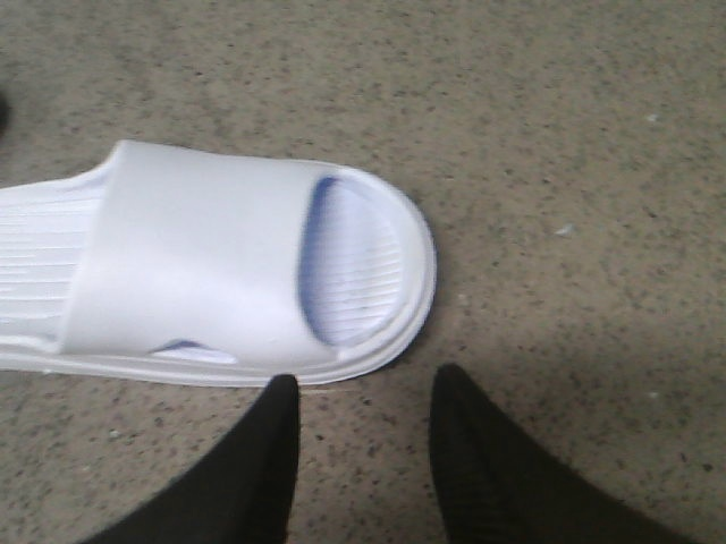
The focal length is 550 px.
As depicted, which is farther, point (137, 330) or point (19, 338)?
point (19, 338)

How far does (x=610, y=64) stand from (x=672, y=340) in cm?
13.8

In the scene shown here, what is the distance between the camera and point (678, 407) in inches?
7.77

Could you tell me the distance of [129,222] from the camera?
198 mm

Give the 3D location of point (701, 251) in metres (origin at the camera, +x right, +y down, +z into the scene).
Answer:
(0.132, -0.004, 0.221)

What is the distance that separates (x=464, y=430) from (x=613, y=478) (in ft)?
0.427

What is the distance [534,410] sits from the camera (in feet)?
0.671

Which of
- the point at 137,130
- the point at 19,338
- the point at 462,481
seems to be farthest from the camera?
the point at 137,130

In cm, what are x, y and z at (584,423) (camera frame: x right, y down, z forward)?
(7.8, 5.8, 20.0)

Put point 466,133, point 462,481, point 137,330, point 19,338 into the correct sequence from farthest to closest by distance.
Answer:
point 466,133 → point 19,338 → point 137,330 → point 462,481

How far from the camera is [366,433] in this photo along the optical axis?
21.1 centimetres

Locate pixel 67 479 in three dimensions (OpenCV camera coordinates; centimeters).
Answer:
(-11.8, 8.7, 22.1)

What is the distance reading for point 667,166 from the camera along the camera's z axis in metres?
0.239

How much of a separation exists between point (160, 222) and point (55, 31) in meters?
0.231

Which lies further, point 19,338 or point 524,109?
point 524,109

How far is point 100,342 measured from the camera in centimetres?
19.8

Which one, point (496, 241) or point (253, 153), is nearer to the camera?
point (496, 241)

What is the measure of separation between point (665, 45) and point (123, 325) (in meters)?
0.270

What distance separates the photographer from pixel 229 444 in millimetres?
85

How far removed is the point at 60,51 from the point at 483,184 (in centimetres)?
27.0

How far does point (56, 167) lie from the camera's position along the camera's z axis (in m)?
0.298

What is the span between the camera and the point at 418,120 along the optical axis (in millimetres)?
272

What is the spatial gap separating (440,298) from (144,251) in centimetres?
11.6
